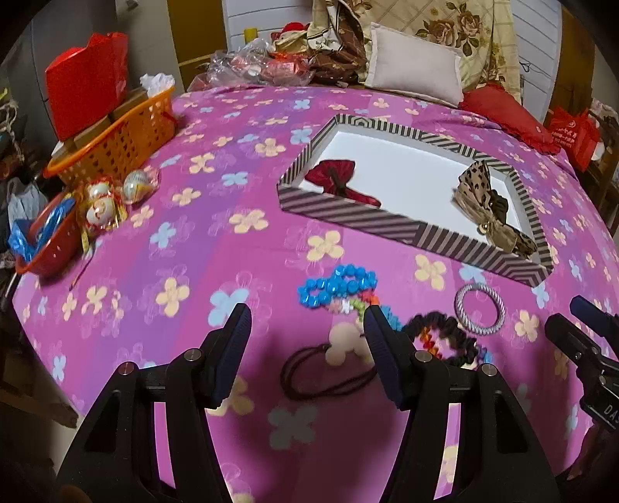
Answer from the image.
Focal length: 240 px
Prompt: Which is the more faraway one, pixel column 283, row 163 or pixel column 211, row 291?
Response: pixel column 283, row 163

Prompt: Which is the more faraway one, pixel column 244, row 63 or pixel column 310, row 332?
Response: pixel column 244, row 63

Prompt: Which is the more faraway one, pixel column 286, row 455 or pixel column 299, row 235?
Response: pixel column 299, row 235

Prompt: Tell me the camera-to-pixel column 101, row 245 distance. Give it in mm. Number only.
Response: 248

